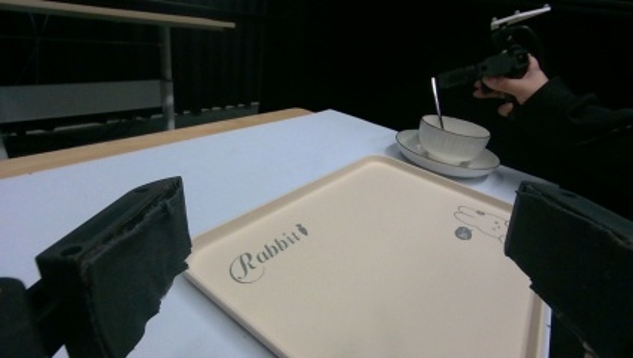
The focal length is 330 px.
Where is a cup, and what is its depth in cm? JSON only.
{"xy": [454, 143], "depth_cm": 50.7}
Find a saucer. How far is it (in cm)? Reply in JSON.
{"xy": [475, 167], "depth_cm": 51.7}
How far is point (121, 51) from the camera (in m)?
1.875
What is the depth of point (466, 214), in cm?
42.4
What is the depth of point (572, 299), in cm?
7.1
